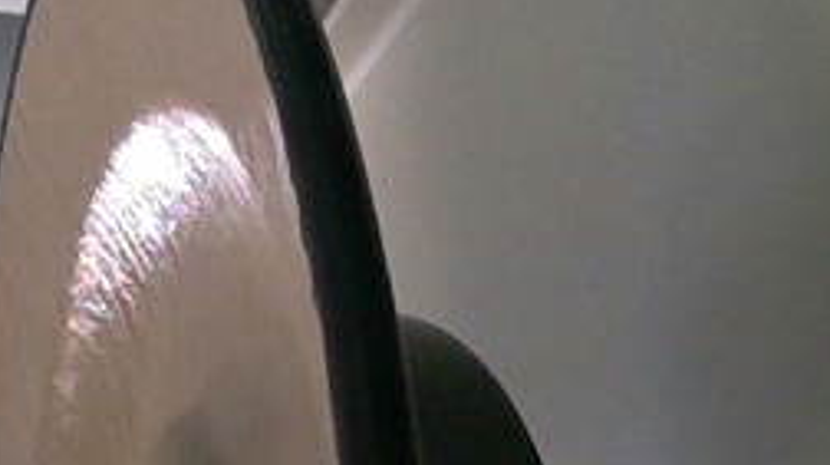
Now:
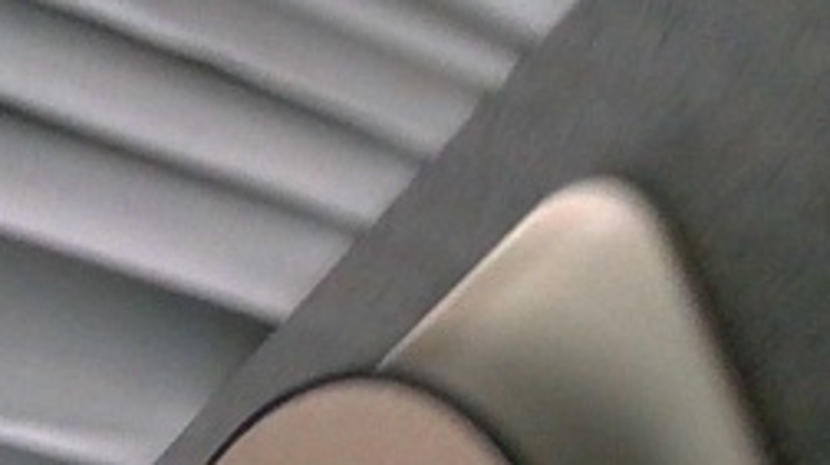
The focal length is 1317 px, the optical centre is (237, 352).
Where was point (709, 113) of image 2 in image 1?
out of view
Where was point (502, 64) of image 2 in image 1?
out of view
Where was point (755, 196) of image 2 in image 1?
out of view
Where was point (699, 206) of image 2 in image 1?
out of view
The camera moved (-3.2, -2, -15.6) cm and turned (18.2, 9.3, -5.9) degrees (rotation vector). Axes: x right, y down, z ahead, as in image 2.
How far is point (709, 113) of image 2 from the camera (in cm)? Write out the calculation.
Same point in image 1: out of view, so can't triangulate
Depth by eye ~ 31.5 cm
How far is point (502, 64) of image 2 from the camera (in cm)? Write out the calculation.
Same point in image 1: out of view, so can't triangulate
Depth by eye ~ 38.0 cm
